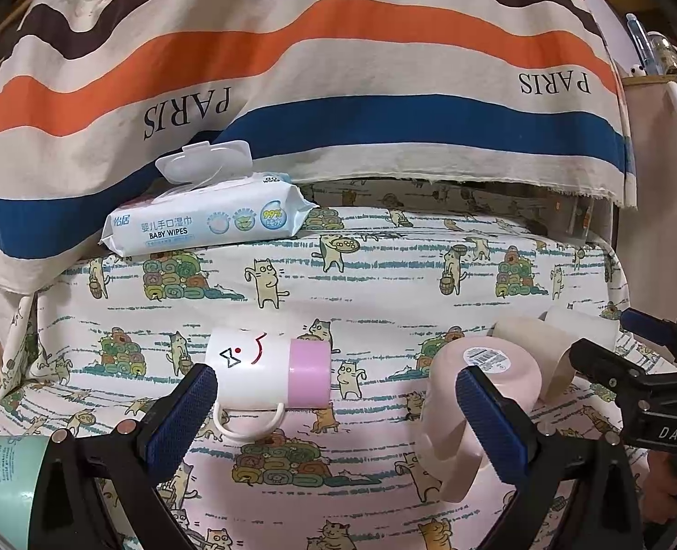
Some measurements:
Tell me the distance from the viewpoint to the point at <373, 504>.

About 5.7 inches.

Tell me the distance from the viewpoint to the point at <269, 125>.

About 11.1 inches.

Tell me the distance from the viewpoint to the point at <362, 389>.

About 10.9 inches.

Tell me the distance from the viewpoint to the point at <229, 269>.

About 10.2 inches.

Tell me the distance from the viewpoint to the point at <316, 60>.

About 9.9 inches.

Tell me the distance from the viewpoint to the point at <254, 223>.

About 9.7 inches.

